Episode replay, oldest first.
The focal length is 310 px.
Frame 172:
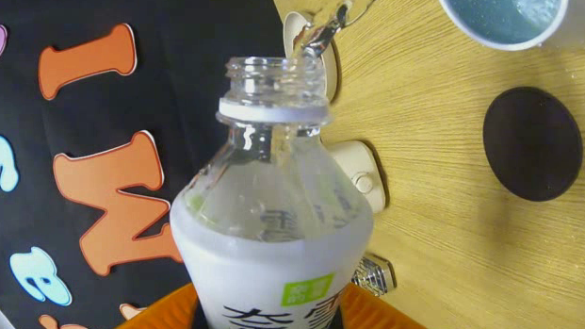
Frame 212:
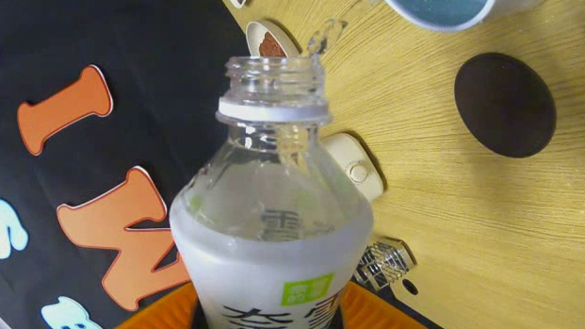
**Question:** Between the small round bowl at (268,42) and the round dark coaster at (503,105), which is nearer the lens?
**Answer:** round dark coaster

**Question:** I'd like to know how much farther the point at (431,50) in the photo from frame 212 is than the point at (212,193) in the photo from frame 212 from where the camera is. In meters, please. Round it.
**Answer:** 0.17

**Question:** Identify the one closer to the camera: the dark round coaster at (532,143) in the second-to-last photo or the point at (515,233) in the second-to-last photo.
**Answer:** dark round coaster at (532,143) in the second-to-last photo

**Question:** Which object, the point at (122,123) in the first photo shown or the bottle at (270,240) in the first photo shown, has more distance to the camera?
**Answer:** point at (122,123) in the first photo shown

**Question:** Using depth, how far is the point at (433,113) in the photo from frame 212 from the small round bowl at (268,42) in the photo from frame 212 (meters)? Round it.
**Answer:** 0.36

